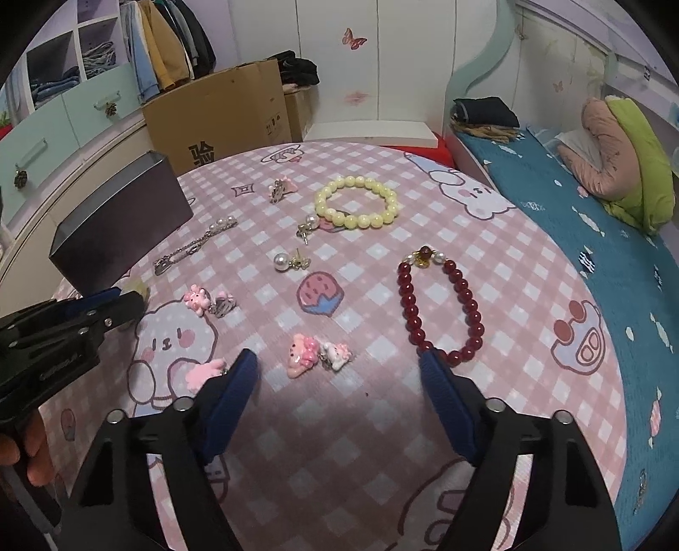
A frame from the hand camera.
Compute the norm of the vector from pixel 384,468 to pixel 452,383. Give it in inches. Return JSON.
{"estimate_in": 1.9}
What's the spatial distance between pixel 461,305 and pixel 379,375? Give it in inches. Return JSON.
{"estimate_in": 2.5}
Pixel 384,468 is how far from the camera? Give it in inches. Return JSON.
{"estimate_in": 3.6}
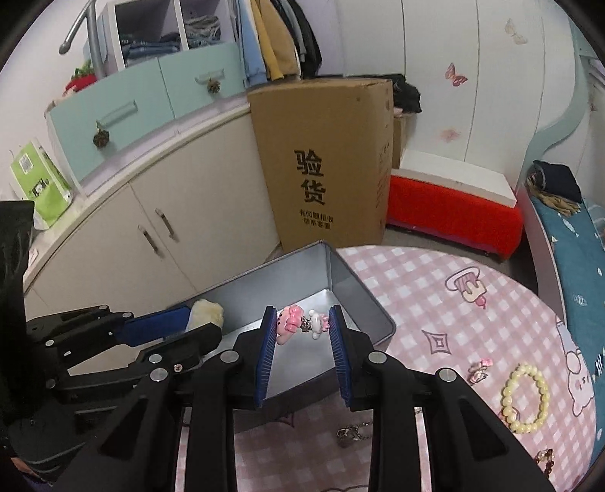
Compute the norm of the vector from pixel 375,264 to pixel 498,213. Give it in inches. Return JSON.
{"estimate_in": 40.8}
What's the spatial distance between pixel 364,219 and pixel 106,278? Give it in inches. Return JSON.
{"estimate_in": 33.9}
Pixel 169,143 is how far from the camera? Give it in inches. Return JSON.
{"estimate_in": 23.2}
